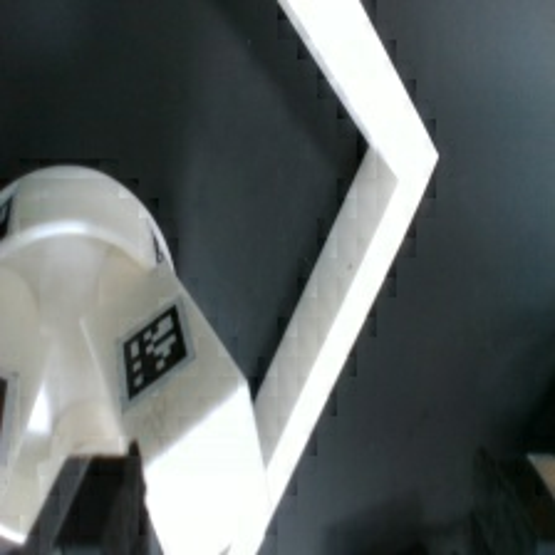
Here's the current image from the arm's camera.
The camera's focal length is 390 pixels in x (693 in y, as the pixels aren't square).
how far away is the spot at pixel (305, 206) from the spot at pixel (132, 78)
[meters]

0.104 meters

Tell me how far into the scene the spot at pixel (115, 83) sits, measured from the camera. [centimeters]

17.0 centimeters

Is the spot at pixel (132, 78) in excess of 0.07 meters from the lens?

Yes

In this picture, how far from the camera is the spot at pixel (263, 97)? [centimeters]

20.1 centimeters

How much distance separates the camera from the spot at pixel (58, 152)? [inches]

6.6 inches

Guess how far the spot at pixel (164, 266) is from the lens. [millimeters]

162 millimeters

